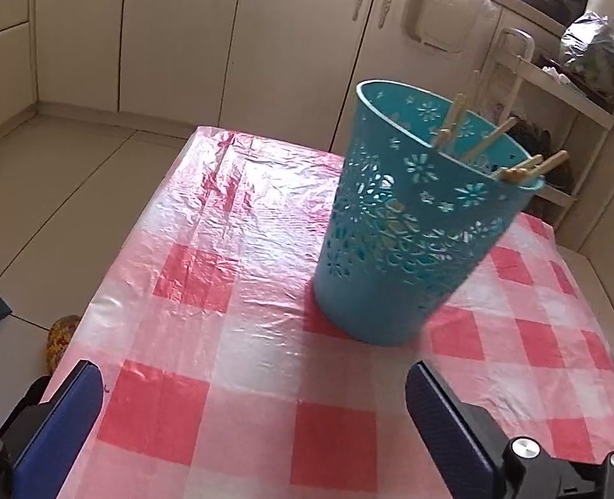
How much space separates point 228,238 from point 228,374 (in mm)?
136

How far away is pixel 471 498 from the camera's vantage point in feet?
0.23

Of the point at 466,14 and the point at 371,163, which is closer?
the point at 371,163

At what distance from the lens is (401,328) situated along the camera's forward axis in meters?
0.29

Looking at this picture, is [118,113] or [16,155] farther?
[118,113]

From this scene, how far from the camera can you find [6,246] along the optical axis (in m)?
0.79

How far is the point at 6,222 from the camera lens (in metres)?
0.84

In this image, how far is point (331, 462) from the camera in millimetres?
222

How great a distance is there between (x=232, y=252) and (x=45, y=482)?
27.9cm

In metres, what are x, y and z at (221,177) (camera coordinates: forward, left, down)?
(0.410, 0.091, -0.077)

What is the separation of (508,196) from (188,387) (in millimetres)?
224

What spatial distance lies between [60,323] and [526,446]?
77.7cm

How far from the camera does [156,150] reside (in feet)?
4.12

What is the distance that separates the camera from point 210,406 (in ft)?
0.75

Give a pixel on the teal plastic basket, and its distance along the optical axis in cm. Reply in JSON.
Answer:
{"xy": [414, 218], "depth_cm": 22.2}

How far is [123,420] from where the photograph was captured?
200 millimetres

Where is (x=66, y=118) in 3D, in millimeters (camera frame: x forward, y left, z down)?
(1279, 932, -531)

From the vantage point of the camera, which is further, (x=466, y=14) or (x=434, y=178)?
(x=466, y=14)
